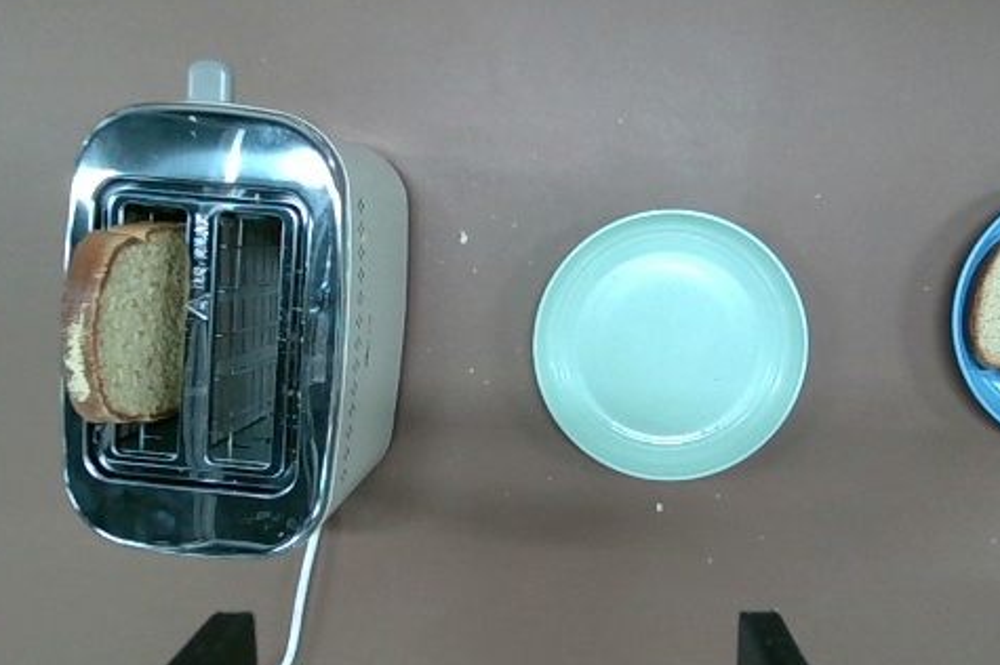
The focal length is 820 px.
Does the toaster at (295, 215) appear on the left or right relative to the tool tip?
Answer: left
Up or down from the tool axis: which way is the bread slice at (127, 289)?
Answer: up
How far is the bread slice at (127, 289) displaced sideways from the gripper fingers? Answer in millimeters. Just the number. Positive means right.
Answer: -206
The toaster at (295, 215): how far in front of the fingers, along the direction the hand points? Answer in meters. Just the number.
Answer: 0.274
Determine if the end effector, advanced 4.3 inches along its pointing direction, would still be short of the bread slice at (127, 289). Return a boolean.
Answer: true
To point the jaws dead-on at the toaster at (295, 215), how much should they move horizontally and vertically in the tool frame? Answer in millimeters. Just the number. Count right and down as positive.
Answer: -125, -94
